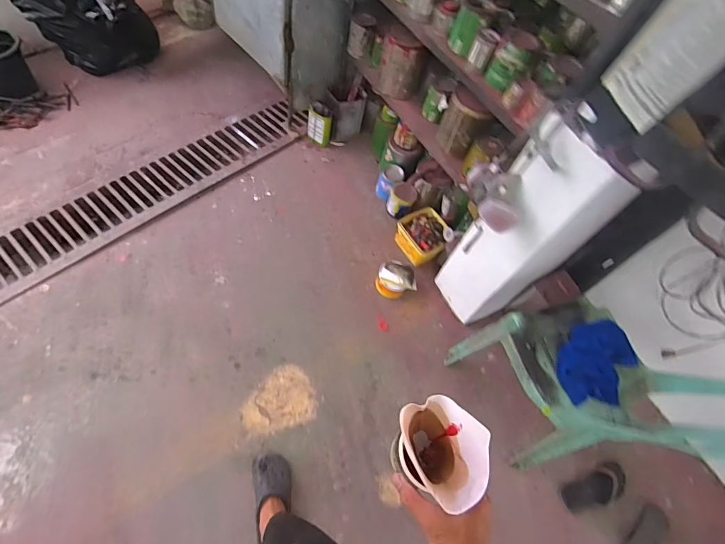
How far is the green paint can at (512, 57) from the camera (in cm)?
119.0
